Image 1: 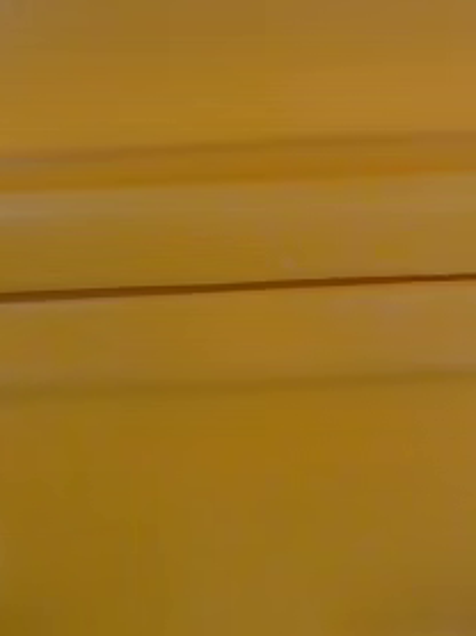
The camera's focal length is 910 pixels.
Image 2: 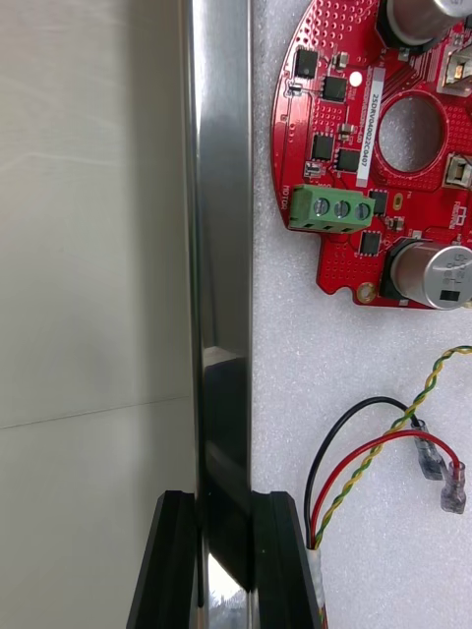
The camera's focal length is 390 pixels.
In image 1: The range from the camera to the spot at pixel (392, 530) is 8.4 inches.
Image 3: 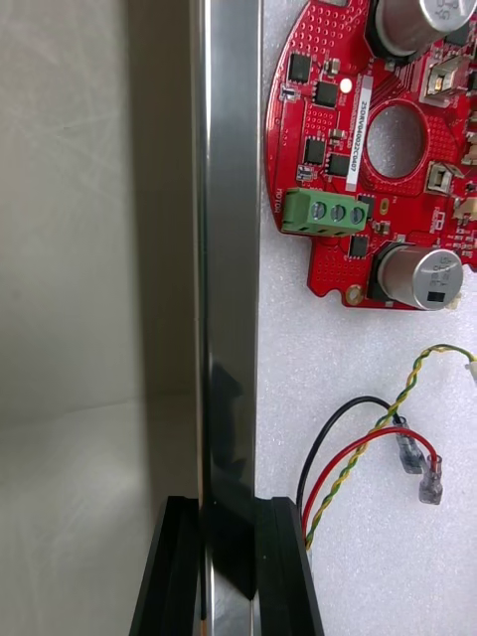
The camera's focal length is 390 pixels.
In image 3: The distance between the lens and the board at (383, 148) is 4.6 inches.
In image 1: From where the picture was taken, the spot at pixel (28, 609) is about 8.5 inches away.
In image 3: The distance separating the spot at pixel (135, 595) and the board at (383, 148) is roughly 6.2 inches.
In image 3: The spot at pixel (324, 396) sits 5.6 inches from the camera.
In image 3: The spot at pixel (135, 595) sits 4.8 inches from the camera.
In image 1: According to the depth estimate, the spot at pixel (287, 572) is 8.4 inches from the camera.
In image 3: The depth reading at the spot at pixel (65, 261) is 3.5 inches.
